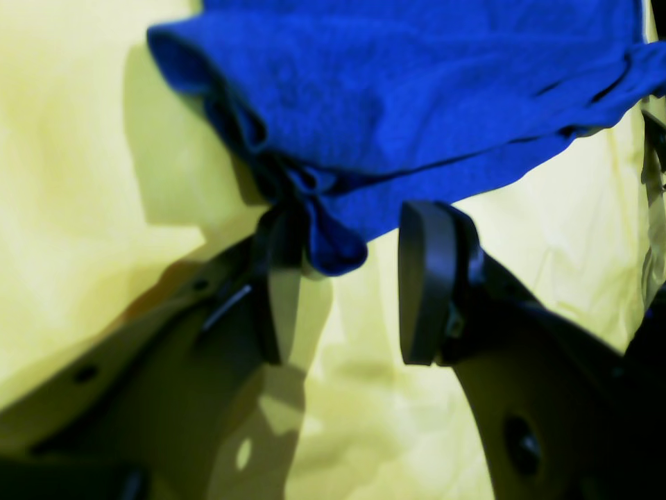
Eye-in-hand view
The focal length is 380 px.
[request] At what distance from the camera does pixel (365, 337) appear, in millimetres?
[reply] Depth: 156 mm.
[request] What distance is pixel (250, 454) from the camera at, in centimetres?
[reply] Close to 12.6 cm.
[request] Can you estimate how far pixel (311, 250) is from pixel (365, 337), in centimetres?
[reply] That's roughly 5.0 cm.
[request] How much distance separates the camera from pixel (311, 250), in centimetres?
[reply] 12.8 cm or so.
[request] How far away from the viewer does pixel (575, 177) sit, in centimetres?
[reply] Its depth is about 29.9 cm.
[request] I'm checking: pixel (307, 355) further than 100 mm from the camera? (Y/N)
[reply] Y
